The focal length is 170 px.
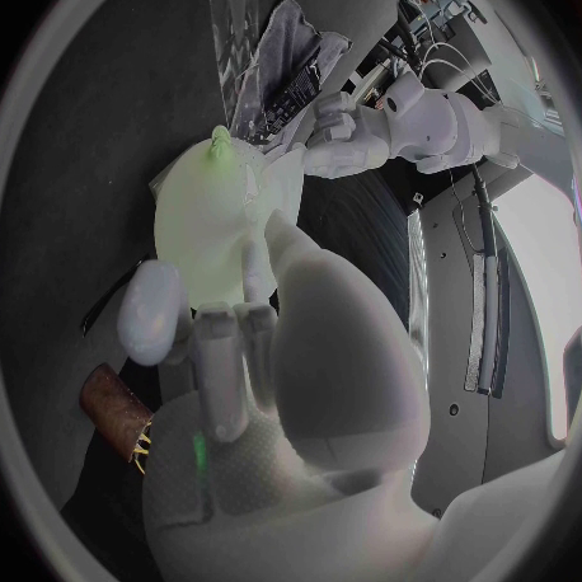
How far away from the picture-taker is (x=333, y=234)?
3.558 ft

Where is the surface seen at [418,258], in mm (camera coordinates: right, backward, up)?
(1317, -1463, 261)

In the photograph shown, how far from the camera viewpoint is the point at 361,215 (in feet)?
4.253

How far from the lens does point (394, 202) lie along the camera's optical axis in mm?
1752

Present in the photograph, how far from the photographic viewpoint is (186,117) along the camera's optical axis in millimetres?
112

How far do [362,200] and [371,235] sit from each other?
0.300 meters

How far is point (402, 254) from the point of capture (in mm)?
1495

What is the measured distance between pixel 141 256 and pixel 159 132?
5.14 inches

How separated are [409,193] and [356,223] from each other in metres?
1.290

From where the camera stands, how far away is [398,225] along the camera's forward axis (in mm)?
1627

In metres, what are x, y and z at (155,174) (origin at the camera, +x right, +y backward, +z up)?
(-0.137, -0.125, 0.094)

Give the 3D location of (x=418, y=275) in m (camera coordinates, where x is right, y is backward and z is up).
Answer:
(1.230, -1.376, 0.117)

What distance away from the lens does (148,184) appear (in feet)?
0.401

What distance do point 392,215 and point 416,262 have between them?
484 mm

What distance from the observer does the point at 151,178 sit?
0.403 feet

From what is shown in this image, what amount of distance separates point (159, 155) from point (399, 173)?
2.427m

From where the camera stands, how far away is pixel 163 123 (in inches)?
3.73
